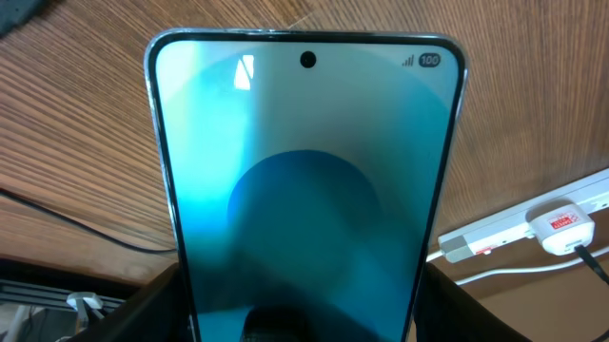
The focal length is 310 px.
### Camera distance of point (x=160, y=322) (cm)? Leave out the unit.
7.4

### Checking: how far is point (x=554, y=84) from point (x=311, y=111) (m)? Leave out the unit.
0.244

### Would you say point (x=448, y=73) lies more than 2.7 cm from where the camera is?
Yes

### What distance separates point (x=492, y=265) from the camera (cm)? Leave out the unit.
51.2

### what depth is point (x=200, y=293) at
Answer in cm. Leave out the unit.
8.9

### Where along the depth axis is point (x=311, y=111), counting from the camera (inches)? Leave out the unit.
2.7

